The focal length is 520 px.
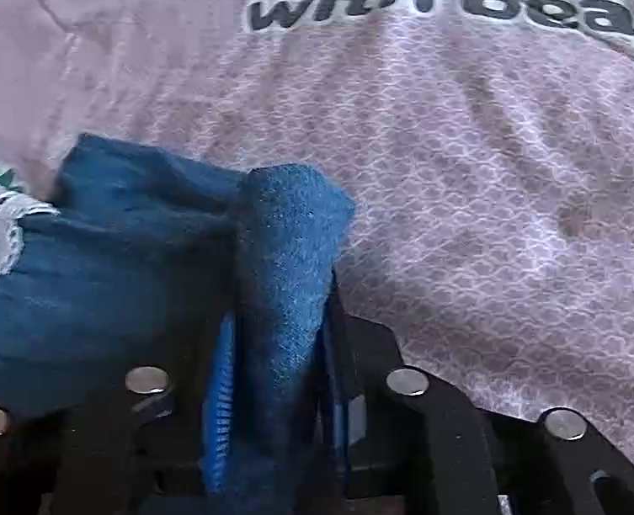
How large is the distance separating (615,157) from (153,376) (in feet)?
0.369

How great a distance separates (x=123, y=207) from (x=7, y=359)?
0.177ft

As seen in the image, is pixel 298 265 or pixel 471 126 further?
pixel 471 126

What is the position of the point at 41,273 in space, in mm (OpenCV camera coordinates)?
(-75, 7, 130)

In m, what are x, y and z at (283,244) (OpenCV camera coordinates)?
(-0.006, -0.002, 0.099)

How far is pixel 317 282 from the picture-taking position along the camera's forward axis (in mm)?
99

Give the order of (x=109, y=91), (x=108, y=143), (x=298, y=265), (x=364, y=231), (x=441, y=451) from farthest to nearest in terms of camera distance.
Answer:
1. (x=109, y=91)
2. (x=108, y=143)
3. (x=364, y=231)
4. (x=298, y=265)
5. (x=441, y=451)

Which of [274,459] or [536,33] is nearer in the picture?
[274,459]

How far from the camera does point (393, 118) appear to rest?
0.441ft

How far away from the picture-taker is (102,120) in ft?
0.581

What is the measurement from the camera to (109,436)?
2.68 inches

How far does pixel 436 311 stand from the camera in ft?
0.356

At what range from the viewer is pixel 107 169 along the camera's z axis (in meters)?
0.139

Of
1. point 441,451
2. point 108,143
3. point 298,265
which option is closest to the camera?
point 441,451

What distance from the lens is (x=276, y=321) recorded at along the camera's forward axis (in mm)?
95

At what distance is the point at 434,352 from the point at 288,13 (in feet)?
0.412

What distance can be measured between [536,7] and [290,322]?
12.1 centimetres

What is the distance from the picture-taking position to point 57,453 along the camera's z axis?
0.070 meters

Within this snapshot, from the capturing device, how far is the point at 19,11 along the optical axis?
250 millimetres

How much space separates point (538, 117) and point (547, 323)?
55mm

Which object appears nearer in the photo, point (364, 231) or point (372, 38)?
point (364, 231)

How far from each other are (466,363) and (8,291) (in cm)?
12.0

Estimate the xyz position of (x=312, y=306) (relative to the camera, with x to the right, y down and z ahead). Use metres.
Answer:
(-0.001, 0.009, 0.097)
